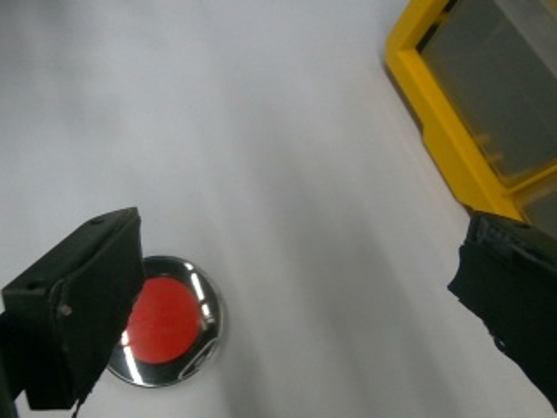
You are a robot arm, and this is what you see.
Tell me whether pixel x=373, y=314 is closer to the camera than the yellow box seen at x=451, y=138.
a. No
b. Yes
b
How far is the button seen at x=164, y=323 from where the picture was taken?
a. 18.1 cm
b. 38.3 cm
a
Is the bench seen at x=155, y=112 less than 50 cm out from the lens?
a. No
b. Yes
b
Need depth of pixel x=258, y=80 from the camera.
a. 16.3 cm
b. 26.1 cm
b
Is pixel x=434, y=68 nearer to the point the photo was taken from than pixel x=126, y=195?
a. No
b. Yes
a
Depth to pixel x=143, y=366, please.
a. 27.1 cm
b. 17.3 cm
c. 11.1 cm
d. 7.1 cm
b
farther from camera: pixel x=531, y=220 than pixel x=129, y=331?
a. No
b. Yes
b
